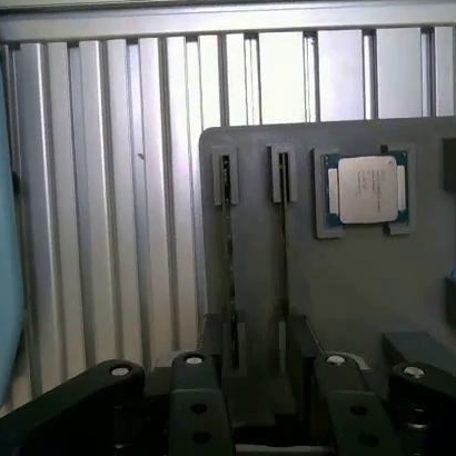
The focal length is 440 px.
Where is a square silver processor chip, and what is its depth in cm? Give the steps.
Pixel: (368, 178)
Edge pixels: (367, 157), (370, 222)
Span in pixels = √((370 - 367)² + (222 - 157)²) = 65 px
True span ≈ 4.2 cm
Distance from the camera = focal length × true span / span in pixels = 440 × 4.2 / 65 = 28.4 cm
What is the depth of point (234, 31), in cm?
29.4
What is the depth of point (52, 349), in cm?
30.4
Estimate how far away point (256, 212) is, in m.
0.291
